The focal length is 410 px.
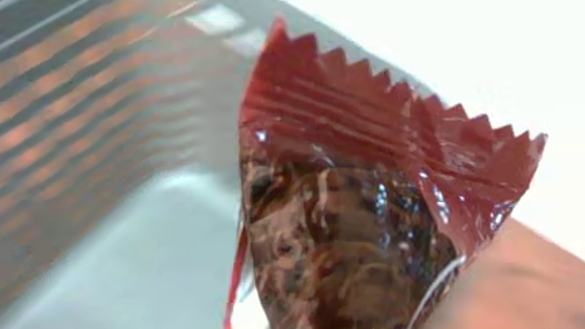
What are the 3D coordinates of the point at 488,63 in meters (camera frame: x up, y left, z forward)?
(0.104, -0.204, 0.415)

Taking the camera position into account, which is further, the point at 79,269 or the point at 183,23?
the point at 79,269

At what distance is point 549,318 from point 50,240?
22.84 inches

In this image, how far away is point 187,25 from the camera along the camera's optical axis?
1.068 ft

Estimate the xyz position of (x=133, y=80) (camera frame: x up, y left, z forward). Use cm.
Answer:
(7.2, 13.6, 36.5)

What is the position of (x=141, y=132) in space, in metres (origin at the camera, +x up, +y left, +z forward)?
(0.031, 0.148, 0.412)

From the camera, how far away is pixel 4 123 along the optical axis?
0.29 meters

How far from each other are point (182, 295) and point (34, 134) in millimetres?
195

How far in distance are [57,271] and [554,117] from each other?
1.750 ft

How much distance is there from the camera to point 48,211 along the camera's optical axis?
36.9cm

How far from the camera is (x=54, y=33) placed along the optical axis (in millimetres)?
298

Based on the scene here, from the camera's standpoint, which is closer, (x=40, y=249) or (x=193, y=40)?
(x=193, y=40)

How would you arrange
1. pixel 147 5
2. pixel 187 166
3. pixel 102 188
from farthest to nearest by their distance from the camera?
pixel 187 166 > pixel 102 188 > pixel 147 5

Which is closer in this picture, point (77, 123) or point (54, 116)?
point (54, 116)

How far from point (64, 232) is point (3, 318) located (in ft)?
0.28

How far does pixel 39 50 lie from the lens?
0.29 m

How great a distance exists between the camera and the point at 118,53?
34.3 centimetres

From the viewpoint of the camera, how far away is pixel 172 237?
0.44 meters

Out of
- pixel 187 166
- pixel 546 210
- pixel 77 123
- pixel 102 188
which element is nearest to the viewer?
pixel 77 123

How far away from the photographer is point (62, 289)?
39.3 cm

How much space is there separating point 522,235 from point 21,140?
0.60 metres

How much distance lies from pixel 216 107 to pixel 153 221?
0.15m

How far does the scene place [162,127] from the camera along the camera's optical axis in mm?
412
